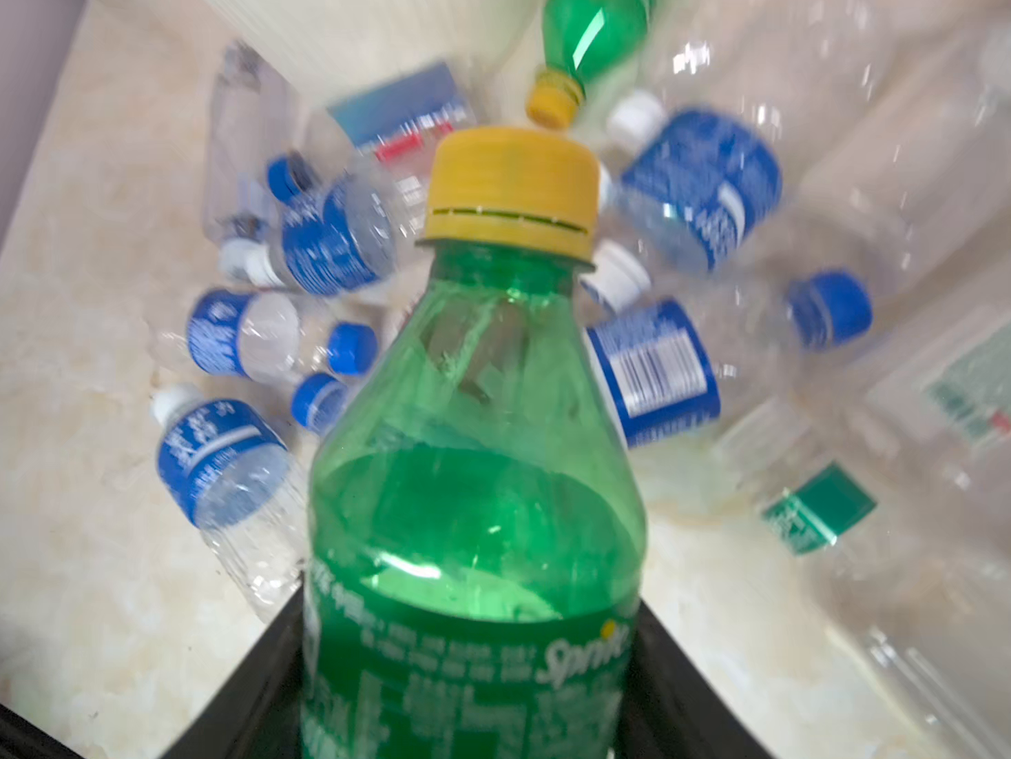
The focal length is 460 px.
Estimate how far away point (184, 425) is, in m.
0.277
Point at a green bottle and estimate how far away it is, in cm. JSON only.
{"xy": [472, 691], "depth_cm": 6.0}
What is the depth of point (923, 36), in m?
0.239
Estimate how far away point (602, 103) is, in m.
0.292
